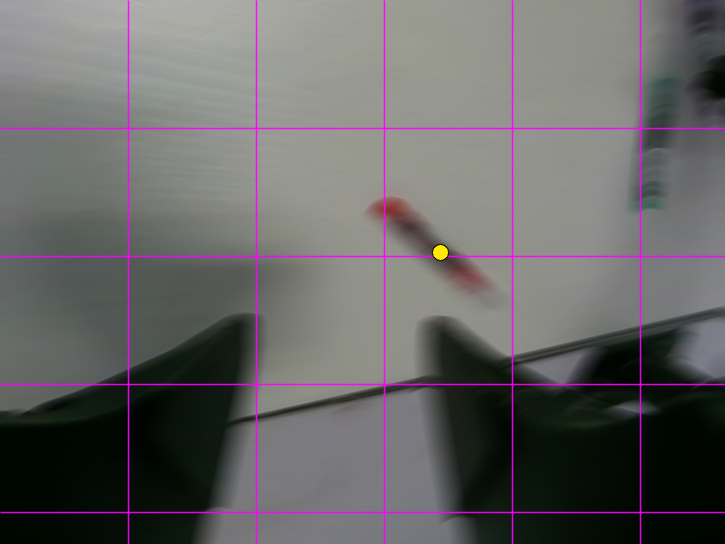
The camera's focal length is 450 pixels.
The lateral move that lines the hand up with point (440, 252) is 5.8 cm to the right.
